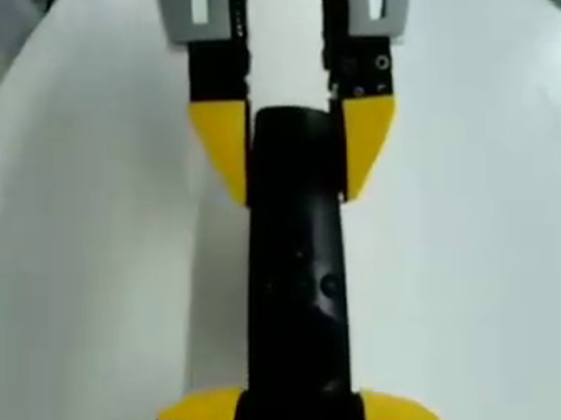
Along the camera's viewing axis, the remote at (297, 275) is 13cm out.
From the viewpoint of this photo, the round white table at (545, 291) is 23cm away.
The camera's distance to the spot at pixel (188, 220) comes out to 20cm.
